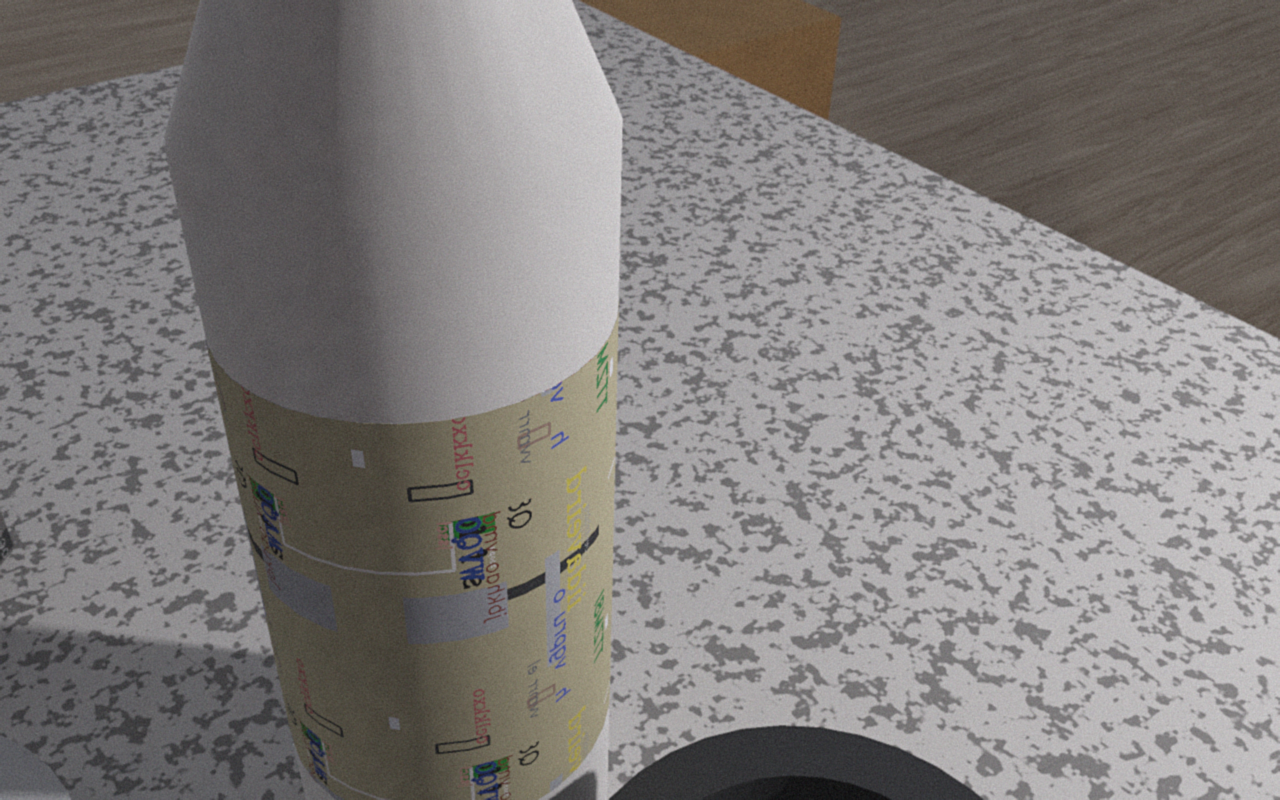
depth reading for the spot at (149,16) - 129.5in
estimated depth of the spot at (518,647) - 9.4in
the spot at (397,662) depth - 9.2in
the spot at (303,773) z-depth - 11.1in
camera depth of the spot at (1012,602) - 15.0in
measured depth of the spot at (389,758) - 9.9in
